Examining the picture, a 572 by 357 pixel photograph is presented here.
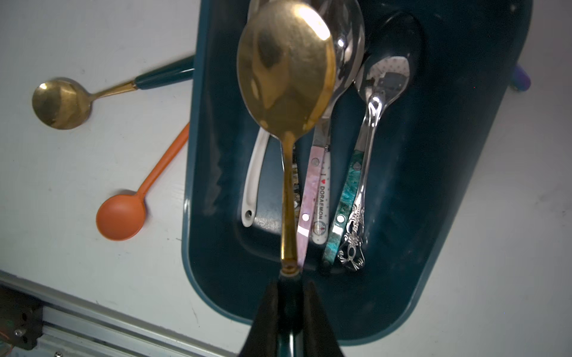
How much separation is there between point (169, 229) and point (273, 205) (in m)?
0.115

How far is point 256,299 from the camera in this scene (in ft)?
0.525

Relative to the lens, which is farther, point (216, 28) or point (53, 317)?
point (53, 317)

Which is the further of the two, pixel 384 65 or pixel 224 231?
pixel 224 231

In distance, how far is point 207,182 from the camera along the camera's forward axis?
152mm

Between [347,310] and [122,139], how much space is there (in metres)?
0.249

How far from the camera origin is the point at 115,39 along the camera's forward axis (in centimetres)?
17.0

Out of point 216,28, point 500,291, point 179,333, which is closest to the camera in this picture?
point 216,28

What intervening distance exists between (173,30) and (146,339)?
321mm

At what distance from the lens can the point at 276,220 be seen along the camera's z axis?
19.5 cm

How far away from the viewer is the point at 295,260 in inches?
3.25

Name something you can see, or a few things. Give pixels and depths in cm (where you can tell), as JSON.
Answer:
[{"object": "storage box", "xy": [448, 200], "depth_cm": 12.4}, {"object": "gold spoon", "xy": [286, 67]}]

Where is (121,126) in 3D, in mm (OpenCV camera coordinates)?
(-153, -45, 187)

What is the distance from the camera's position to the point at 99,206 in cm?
20.7

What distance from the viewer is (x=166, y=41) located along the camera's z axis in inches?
6.64

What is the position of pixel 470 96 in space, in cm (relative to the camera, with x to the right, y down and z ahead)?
(11.0, -4.5, 11.9)

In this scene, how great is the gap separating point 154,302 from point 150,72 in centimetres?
23.1

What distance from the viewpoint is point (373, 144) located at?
0.567 ft
